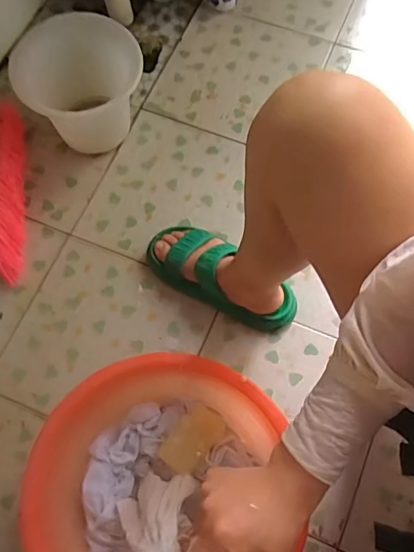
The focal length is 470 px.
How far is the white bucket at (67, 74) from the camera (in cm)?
83.0
